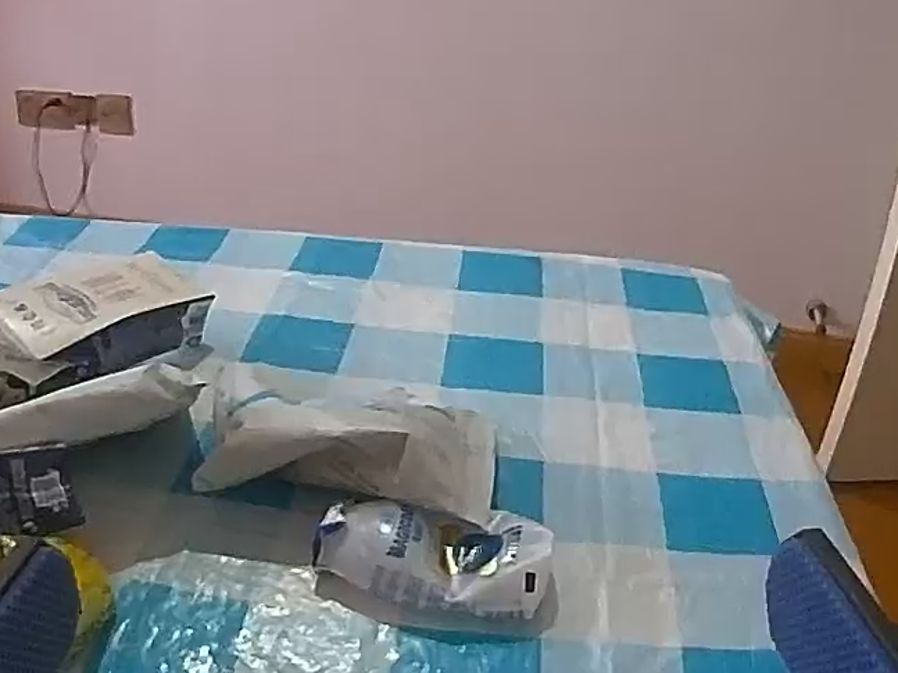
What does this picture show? It shows a gripper's view of assorted packages and crumpled bags lying on a blue and white checked cloth.
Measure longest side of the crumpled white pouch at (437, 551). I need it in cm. 9.5
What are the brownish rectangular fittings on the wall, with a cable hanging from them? Electrical outlets
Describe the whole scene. A table or similar flat surface covered with a shiny blue and white checked plastic cloth stands against a plain pinkish wall. Several bags and packages lie on its left side and near the front, while the right side is mostly clear. Blue gripper fingers show at the bottom corners, and a cable is plugged in at the wall on the left.
